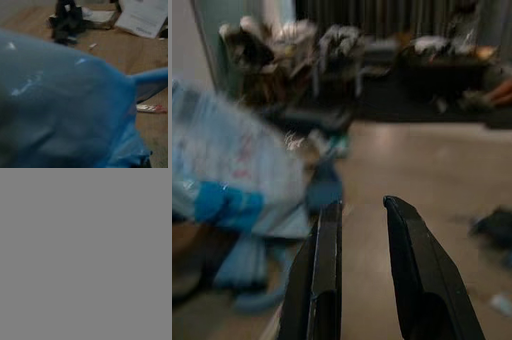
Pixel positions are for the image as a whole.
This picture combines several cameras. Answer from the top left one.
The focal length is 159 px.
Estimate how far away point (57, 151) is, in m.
0.060
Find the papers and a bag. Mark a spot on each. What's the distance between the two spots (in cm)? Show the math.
Papers: pixel (146, 17), depth ≈ 37.7 cm
Bag: pixel (46, 117), depth ≈ 5.8 cm
Difference in the image plane ≈ 24.0 cm
Depth difference = 37.7 − 5.8 = 31.9 cm
Total distance = √(difference in the image plane² + depth difference²) = √(24.0² + 31.9²) = 39.9 cm
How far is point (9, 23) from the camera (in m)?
0.472
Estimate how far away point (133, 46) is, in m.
0.330
